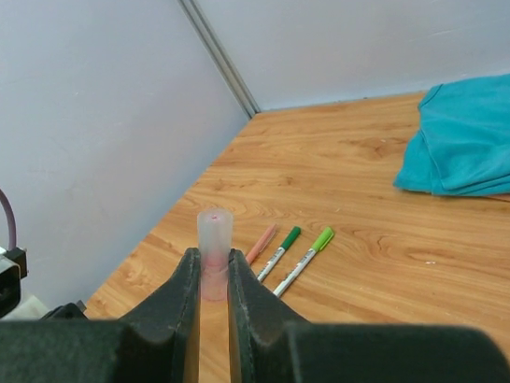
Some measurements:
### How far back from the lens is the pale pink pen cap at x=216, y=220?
13.4 cm.

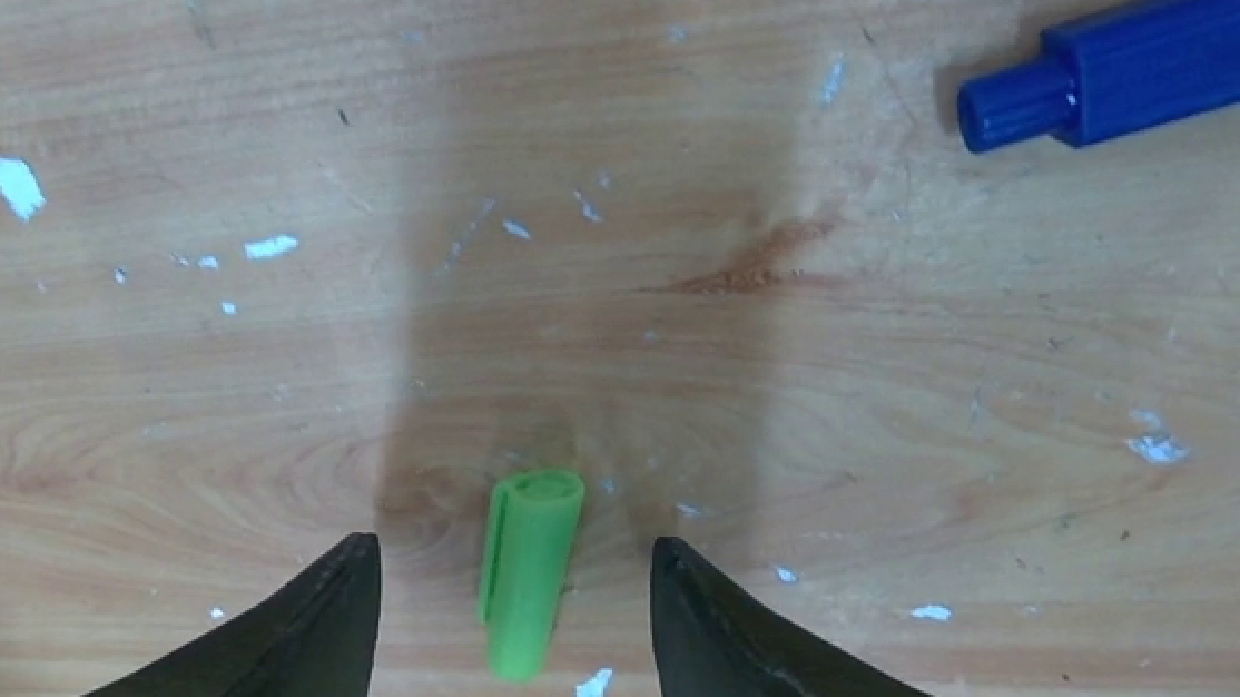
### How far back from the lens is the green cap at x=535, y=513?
13.8 cm.

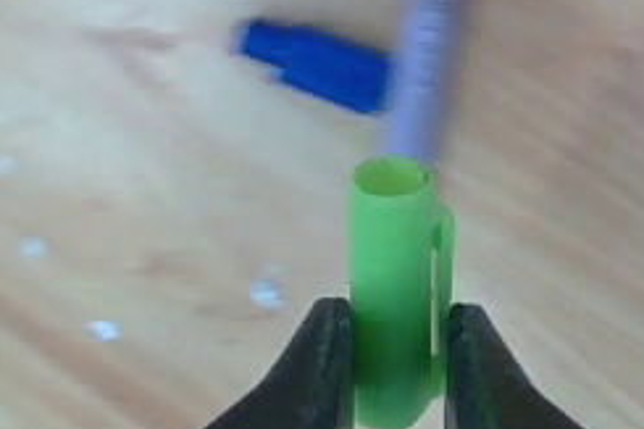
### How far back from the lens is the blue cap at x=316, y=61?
21.7 cm.

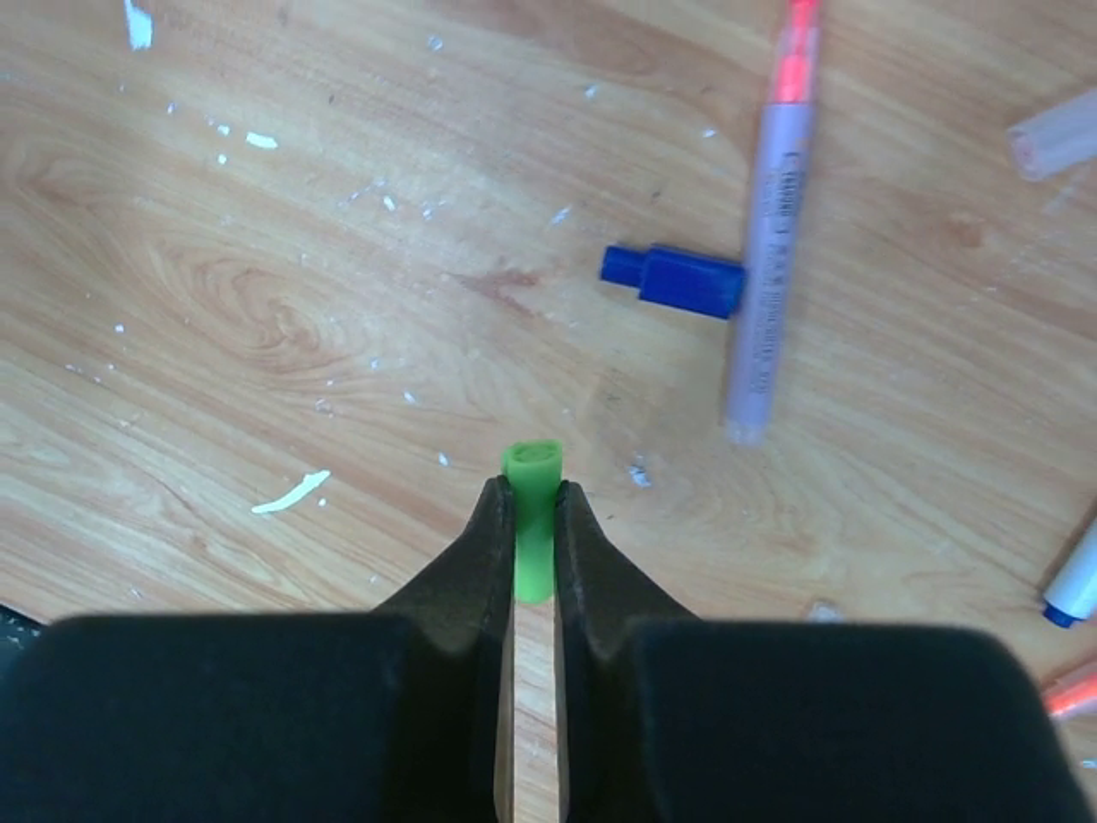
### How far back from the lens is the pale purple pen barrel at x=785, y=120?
14.4 cm.

